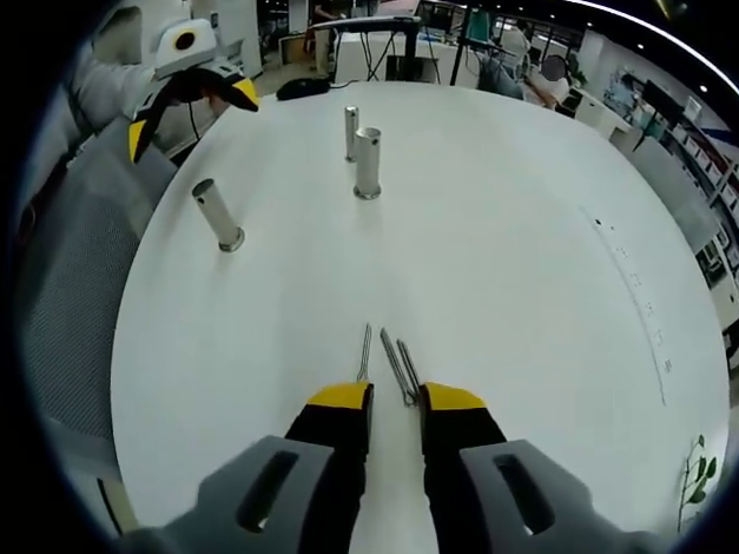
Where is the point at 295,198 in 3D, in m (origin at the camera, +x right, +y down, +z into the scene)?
(-0.072, -0.075, 0.226)

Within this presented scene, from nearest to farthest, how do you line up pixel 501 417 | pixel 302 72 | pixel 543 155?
pixel 501 417, pixel 543 155, pixel 302 72

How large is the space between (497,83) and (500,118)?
5.707ft

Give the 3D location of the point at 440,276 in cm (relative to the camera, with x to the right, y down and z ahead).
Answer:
(5.3, 0.0, 18.1)

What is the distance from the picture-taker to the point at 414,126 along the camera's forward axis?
0.311 m

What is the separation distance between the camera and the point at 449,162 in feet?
0.862

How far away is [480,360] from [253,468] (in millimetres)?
146

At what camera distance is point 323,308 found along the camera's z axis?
0.168m

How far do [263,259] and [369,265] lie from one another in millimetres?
86

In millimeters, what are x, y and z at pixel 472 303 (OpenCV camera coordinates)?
(74, 19, 170)

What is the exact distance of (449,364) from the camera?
14.8 centimetres

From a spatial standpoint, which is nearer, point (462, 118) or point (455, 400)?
point (455, 400)

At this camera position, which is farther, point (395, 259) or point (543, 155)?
point (543, 155)

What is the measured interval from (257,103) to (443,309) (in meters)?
0.247

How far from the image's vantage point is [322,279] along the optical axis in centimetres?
18.0

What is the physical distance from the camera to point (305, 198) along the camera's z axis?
0.225 metres

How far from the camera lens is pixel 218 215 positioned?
16.2 centimetres

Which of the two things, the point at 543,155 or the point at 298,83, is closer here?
the point at 543,155

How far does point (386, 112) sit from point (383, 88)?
150 millimetres

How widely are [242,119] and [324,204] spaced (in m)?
0.330

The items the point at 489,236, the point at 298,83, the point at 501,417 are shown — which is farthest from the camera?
the point at 298,83

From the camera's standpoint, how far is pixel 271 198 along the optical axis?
22.7cm

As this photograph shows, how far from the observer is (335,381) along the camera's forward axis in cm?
14.3
